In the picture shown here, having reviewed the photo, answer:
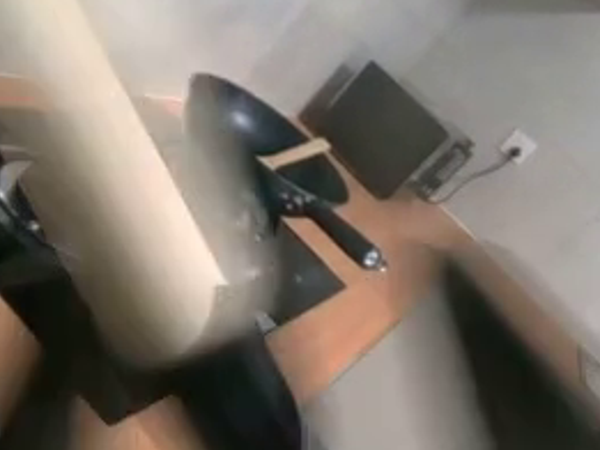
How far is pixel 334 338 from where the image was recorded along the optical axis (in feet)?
3.40

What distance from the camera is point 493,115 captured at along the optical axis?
1.83 meters

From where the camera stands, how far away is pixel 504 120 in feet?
5.96

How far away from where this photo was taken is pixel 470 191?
72.79 inches

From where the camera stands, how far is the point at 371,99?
163.9 centimetres

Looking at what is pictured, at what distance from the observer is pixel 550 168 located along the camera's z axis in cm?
178.3

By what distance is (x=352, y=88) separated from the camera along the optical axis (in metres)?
1.66

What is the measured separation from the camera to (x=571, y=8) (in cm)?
177.8

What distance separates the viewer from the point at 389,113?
5.319 ft
